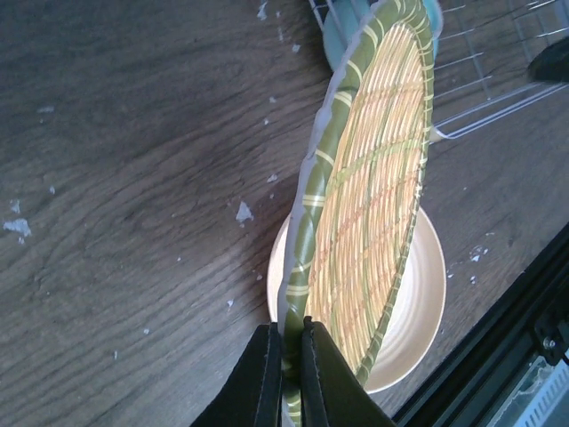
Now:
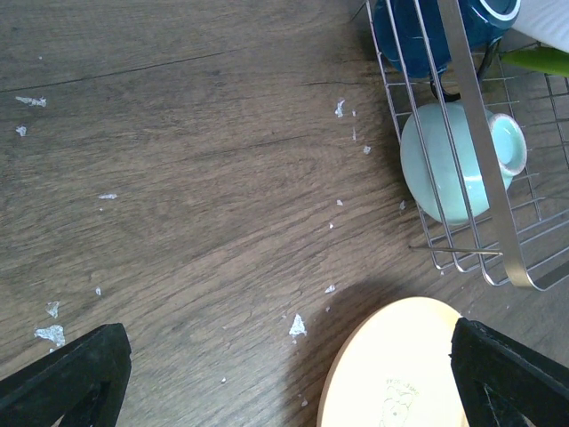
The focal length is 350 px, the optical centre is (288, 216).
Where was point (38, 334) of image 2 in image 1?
[6, 226]
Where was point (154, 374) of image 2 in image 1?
[114, 256]
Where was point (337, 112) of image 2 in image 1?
[260, 15]
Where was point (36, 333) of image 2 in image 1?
[5, 226]
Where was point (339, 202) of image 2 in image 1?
[272, 99]
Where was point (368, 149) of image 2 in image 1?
[297, 47]
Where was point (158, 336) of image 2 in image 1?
[113, 225]
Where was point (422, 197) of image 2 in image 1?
hidden
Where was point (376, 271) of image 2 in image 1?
hidden
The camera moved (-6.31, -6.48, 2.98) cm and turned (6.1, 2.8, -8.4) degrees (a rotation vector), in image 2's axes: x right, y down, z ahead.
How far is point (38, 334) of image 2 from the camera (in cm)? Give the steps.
In image 1: (6, 226)
Lens distortion: small
Without the rotation = (6, 226) rotated by (-6.1, -2.8, 8.4) degrees = (-25, 220)
Shift in y = 220 - 334 = -114 px
Pixels from centre = 220 - 216 = 4 px
Depth = (focal length × move down - pixels from centre × move ahead) / shift = (350 × (-6.48) - 4 × 2.98) / (-114) = (-2268 - 11.92) / (-114) = -2279.92 / (-114) = 20.0 cm
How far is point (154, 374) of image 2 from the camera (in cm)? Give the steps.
In image 1: (114, 256)
Lens distortion: small
Without the rotation = (114, 256) rotated by (-6.1, -2.8, 8.4) degrees = (82, 267)
Shift in y = 267 - 374 = -107 px
Pixels from centre = 267 - 216 = 51 px
Depth = (focal length × move down - pixels from centre × move ahead) / shift = (350 × (-6.48) - 51 × 2.98) / (-107) = (-2268 - 151.98) / (-107) = -2419.98 / (-107) = 22.6 cm
